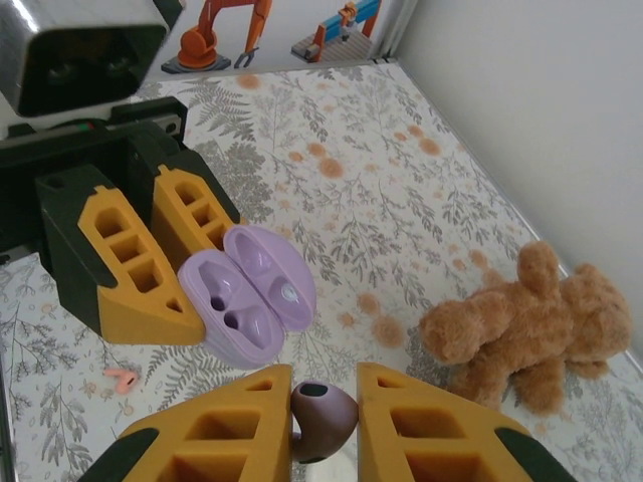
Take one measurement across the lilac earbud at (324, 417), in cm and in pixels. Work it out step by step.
Actual size ≈ 1.6 cm
Edges: (323, 383), (326, 458)
Size in the image = sqrt((326 - 323)^2 + (458 - 383)^2) = 75 px
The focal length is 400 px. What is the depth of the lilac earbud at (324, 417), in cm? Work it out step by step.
Depth = focal length * actual size / size in the image = 400 * 1.6 / 75 = 8.5 cm
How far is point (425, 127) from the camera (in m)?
0.721
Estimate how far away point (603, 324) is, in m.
0.455
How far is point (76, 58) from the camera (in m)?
0.111
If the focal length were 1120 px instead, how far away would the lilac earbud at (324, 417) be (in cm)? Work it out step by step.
Depth = focal length * actual size / size in the image = 1120 * 1.6 / 75 = 23.9 cm
